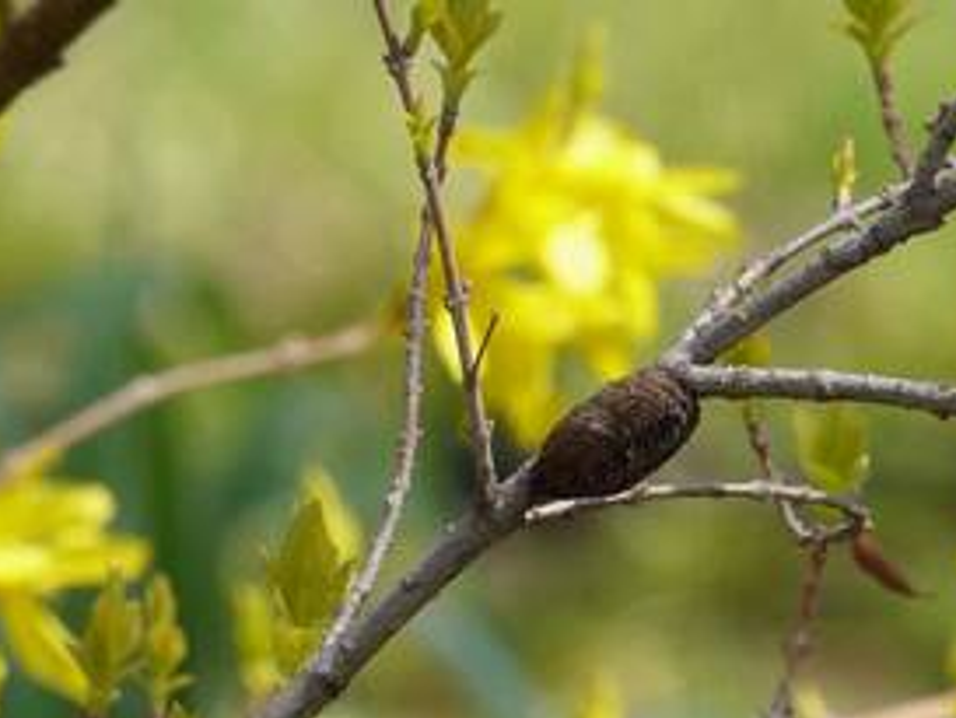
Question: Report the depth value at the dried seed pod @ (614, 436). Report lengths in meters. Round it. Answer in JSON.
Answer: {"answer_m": 0.48}

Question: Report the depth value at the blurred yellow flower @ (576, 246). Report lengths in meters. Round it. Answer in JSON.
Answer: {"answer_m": 0.74}

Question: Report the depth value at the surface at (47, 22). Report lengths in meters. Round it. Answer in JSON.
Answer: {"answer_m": 0.53}

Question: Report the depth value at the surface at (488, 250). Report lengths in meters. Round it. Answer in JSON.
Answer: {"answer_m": 0.74}

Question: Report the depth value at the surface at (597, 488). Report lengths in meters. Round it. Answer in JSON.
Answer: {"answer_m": 0.49}

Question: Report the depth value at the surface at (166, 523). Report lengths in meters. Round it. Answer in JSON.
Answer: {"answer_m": 0.97}

